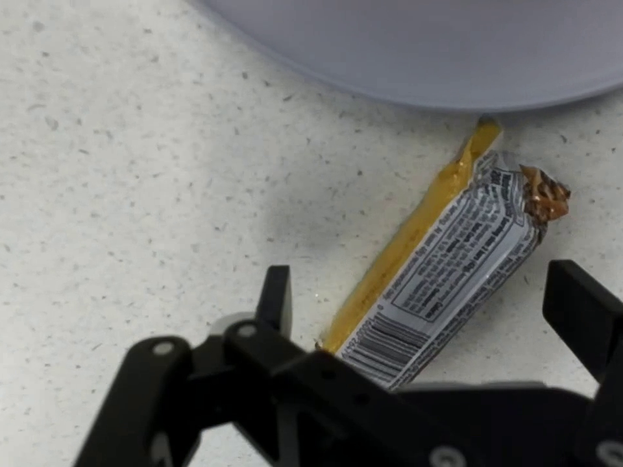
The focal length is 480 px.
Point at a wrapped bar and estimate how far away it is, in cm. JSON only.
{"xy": [445, 259], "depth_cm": 16.9}
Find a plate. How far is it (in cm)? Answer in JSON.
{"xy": [462, 58], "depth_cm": 15.0}
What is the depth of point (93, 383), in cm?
22.2
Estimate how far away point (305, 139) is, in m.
0.169
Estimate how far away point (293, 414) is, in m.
0.096
